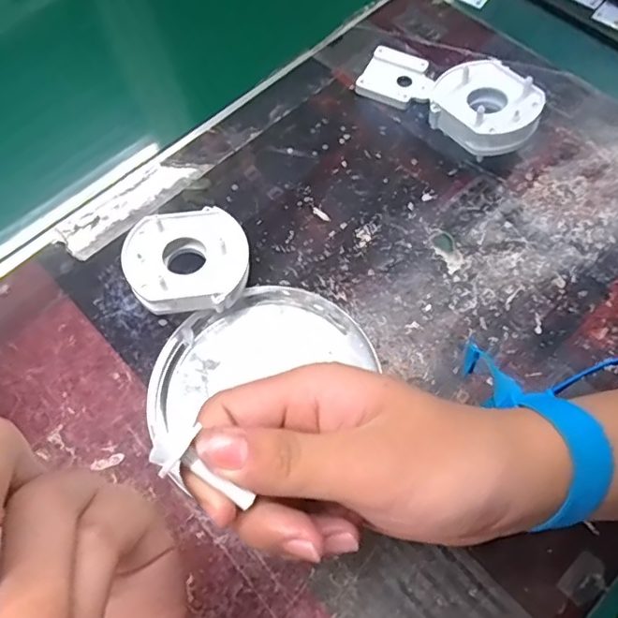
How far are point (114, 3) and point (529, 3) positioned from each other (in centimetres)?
62.5

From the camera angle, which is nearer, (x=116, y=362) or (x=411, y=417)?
(x=411, y=417)

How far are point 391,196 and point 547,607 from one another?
0.251m

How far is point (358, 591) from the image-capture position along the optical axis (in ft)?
0.886

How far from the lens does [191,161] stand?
0.387 metres

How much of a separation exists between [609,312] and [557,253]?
0.153ft

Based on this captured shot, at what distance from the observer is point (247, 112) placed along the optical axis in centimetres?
40.5

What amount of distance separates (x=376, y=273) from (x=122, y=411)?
174 millimetres

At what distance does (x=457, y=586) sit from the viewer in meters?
0.269

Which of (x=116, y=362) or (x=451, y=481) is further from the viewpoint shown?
(x=116, y=362)

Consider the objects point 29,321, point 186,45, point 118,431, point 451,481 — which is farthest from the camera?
point 186,45

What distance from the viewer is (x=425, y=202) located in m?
0.362

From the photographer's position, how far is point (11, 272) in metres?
0.357

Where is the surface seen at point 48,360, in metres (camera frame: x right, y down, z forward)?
(-0.158, 0.031, 0.328)

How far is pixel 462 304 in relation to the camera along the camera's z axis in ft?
1.081

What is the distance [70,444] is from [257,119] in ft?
0.839

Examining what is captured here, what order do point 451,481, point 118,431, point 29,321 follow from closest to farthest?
1. point 451,481
2. point 118,431
3. point 29,321

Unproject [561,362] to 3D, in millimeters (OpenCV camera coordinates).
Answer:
(145, 31, 312)

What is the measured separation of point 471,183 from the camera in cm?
36.7

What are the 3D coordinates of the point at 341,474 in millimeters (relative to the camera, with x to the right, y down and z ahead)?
(11, 55, 180)

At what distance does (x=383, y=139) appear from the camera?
389mm

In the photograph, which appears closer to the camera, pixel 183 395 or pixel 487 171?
pixel 183 395

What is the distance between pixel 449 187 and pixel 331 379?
0.217m
